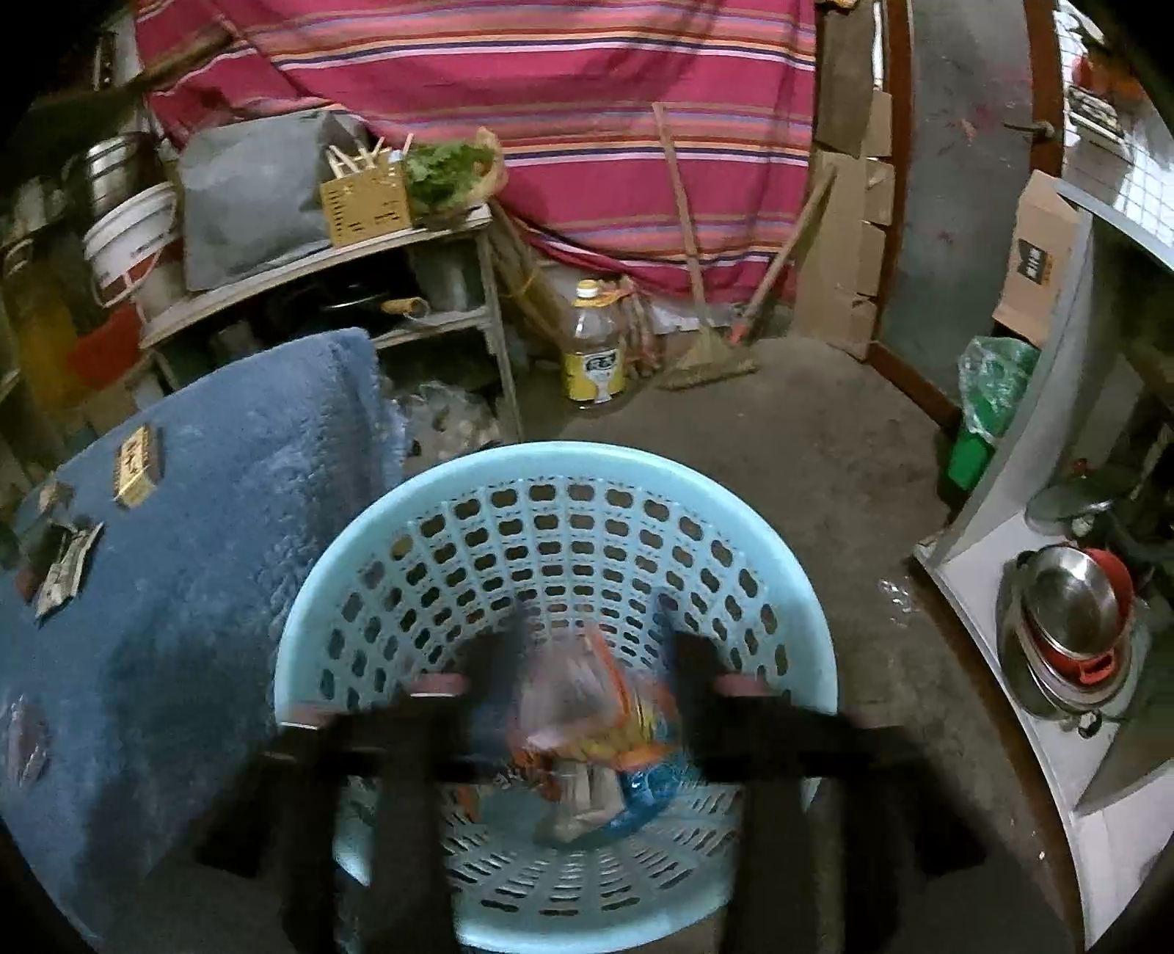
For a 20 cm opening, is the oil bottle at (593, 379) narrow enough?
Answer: Yes.
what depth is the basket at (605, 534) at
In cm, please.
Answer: 28.6
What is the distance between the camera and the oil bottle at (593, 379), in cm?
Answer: 105.4
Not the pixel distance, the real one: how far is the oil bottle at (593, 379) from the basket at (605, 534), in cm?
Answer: 81.7
